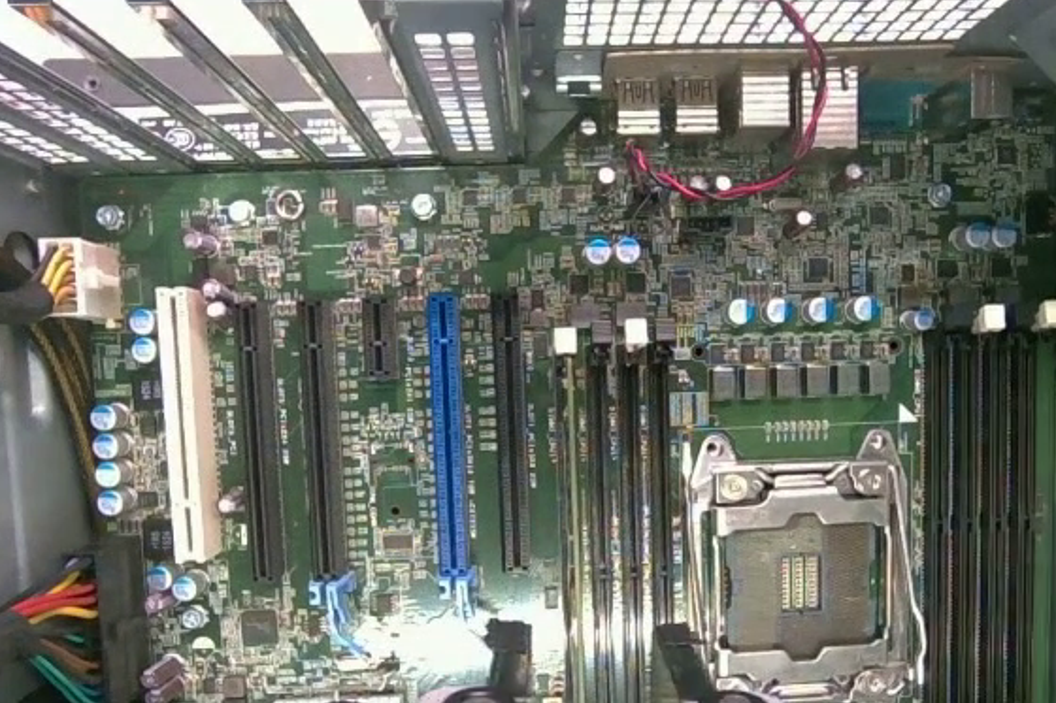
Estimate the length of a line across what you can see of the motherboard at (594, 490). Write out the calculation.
Actual span ≈ 27.3 cm
Edge pixels: (123, 534), (929, 460)
Span in the image = √((929 - 123)² + (534 - 460)²) = 809 px
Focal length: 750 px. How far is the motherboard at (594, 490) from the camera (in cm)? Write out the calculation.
Distance from the camera = focal length × actual span / span in the image = 750 × 27.3 / 809 = 25.3 cm
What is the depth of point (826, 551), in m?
0.251
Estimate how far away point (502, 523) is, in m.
0.248
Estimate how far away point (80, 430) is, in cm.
23.7
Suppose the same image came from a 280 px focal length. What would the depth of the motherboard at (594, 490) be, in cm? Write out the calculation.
Distance from the camera = focal length × actual span / span in the image = 280 × 27.3 / 809 = 9.4 cm
